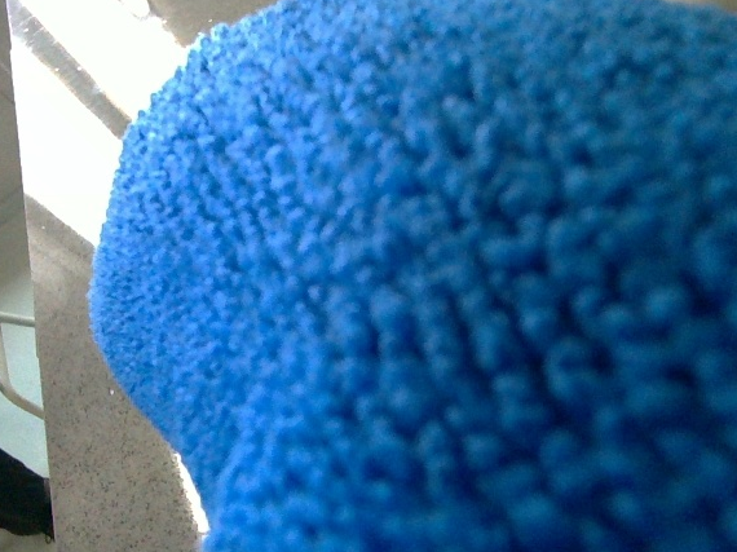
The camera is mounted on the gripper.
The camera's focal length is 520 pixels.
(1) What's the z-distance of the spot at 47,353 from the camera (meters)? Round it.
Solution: approx. 0.52 m
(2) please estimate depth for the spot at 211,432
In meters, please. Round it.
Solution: approx. 0.07 m
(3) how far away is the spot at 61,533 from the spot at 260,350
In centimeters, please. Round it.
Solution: approx. 43 cm
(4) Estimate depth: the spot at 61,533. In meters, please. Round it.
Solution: approx. 0.39 m
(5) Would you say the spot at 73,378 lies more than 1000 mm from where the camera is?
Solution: no
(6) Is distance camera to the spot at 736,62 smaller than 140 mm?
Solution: yes
